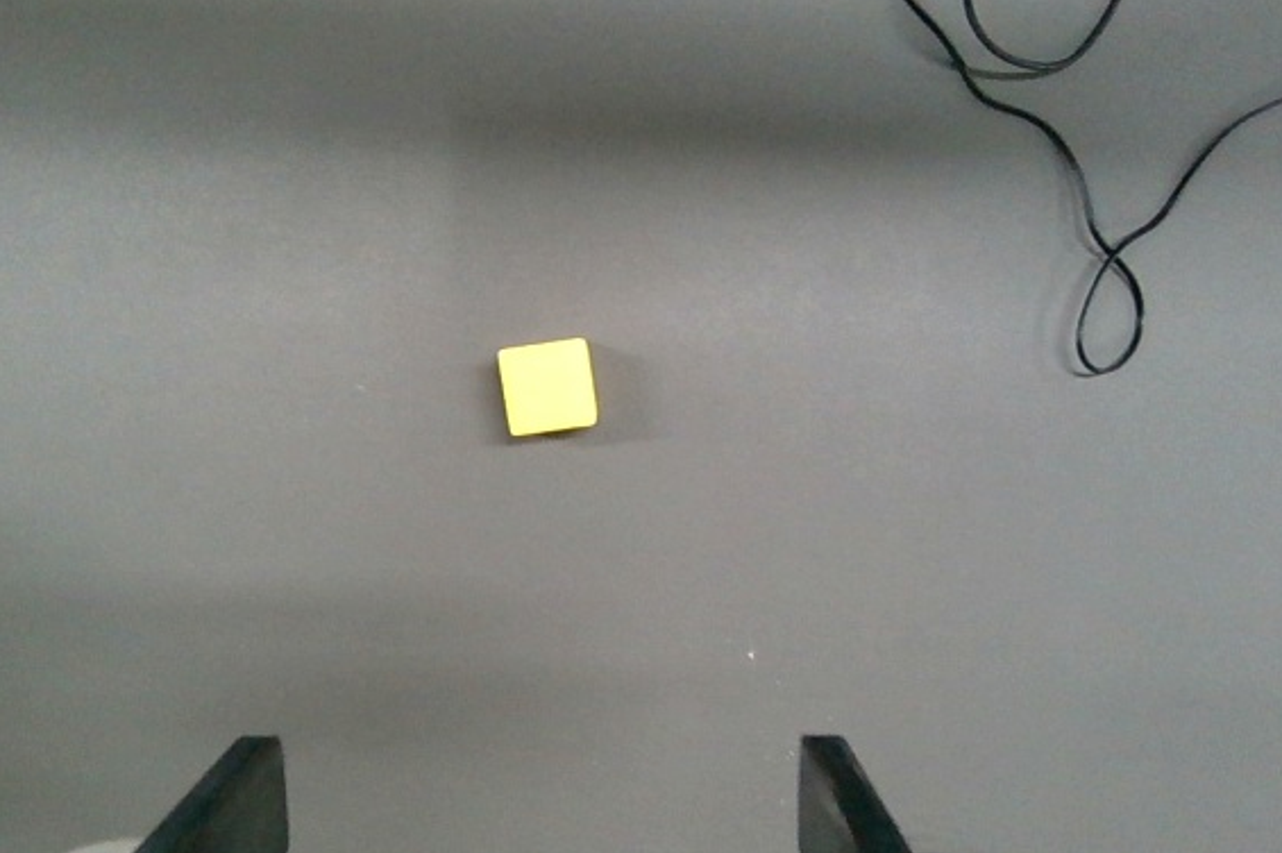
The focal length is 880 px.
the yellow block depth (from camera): 50.4 cm
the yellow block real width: 5.2 cm
